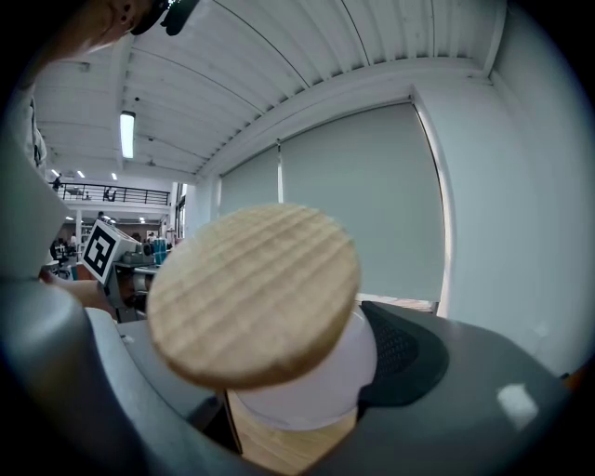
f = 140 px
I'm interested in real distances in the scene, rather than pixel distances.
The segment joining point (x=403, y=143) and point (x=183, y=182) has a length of 447 centimetres.
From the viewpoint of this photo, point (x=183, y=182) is 292 centimetres away.
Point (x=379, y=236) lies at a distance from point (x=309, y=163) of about 114 centimetres.
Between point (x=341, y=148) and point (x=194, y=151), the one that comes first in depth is point (x=341, y=148).
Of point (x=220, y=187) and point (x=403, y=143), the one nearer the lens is point (x=403, y=143).
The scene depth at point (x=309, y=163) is 157 centimetres.
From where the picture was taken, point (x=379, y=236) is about 116 centimetres away.
